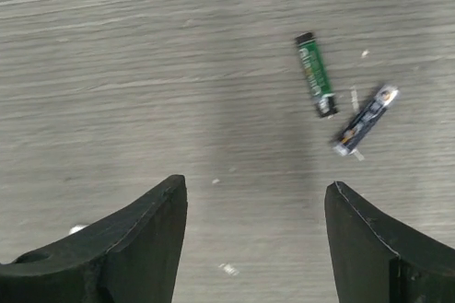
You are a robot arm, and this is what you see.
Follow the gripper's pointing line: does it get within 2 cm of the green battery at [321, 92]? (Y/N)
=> N
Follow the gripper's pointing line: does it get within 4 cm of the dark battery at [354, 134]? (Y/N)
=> N
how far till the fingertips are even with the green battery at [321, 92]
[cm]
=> Ignoring sideways offset, the green battery at [321, 92] is ahead of the fingertips along the approach axis by 6.4 cm.
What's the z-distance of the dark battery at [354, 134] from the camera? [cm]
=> The estimated depth of the dark battery at [354, 134] from the camera is 19.9 cm.
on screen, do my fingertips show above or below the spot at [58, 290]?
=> The fingertips appear above the spot at [58, 290] in the photo.
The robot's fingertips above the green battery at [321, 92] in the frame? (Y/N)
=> N.
